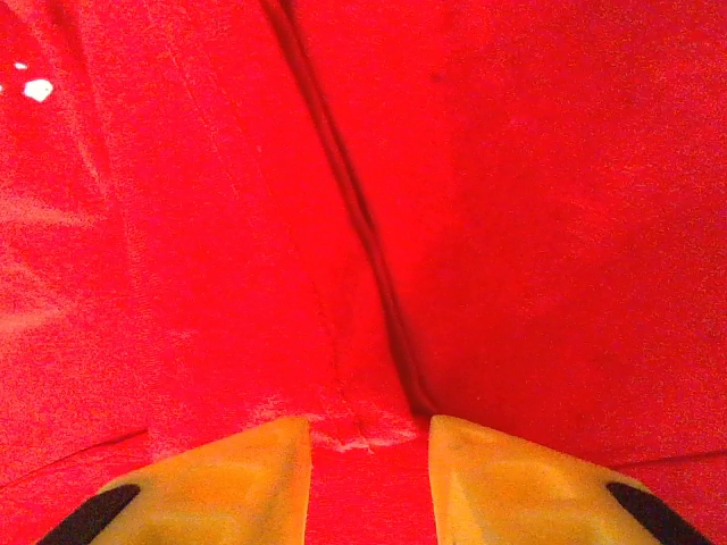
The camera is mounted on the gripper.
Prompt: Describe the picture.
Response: Two yellow-orange gripper fingers with dark patches are in front of red fabric that has a long fold running through it.

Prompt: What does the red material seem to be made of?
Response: It seems to be made of soft woven or knit cloth.

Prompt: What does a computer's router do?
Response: Directs data between networks

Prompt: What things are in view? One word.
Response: Fabric

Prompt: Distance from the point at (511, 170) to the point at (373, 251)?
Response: 35 millimetres.

